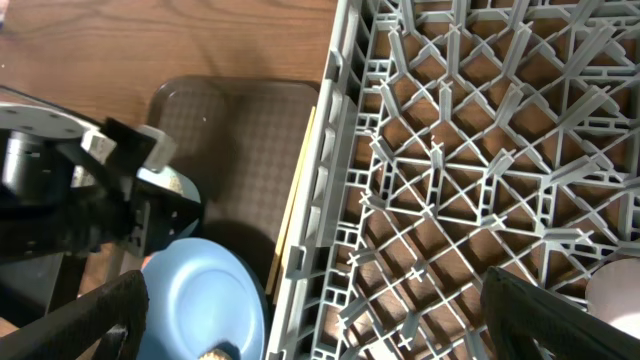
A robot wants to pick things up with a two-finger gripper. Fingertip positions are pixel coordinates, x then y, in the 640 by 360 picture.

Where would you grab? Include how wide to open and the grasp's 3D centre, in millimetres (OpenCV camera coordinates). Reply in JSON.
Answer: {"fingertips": [[571, 36], [608, 61]], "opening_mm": 36, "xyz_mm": [230, -109, 272]}

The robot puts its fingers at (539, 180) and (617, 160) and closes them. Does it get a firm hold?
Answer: Yes

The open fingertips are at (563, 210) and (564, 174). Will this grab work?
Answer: No

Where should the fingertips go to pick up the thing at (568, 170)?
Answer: [[562, 151], [592, 188]]

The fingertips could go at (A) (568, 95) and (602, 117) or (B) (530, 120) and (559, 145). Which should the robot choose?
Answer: A

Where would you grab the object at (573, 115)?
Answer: [[555, 125], [616, 85]]

